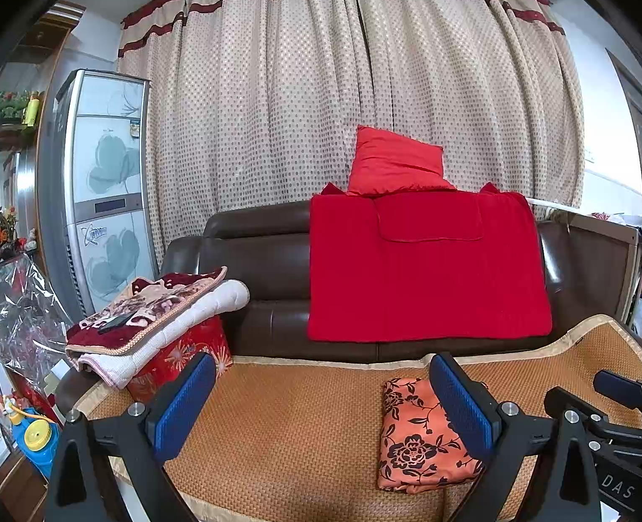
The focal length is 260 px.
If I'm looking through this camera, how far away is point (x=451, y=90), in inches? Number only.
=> 37.7
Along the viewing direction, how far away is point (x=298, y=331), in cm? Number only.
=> 78.3
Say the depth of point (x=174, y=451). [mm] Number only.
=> 61
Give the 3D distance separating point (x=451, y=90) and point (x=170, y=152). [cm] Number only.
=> 146.8
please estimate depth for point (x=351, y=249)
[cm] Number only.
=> 85.7
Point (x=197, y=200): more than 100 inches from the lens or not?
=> No
